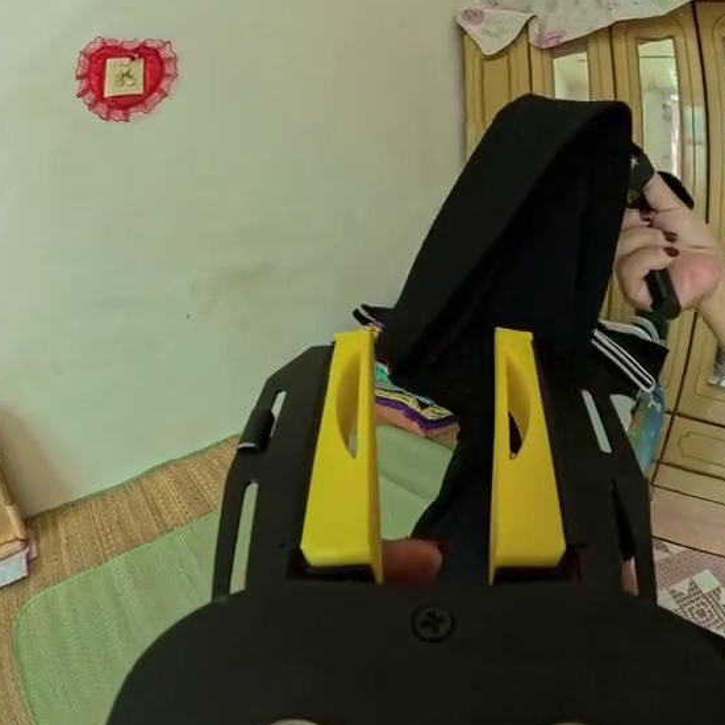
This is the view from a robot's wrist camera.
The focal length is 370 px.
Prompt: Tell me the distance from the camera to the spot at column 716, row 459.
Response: Roughly 1.13 m.

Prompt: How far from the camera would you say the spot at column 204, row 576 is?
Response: That's 0.67 m.

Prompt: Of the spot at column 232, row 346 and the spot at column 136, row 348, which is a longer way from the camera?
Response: It's the spot at column 232, row 346.

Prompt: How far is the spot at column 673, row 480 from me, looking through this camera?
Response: 1.29 m.

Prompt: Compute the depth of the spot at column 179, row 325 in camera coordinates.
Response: 1.02 m.

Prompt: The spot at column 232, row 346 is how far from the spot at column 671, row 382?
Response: Somewhere around 1.75 m.

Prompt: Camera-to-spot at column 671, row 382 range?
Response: It's 1.22 m away.

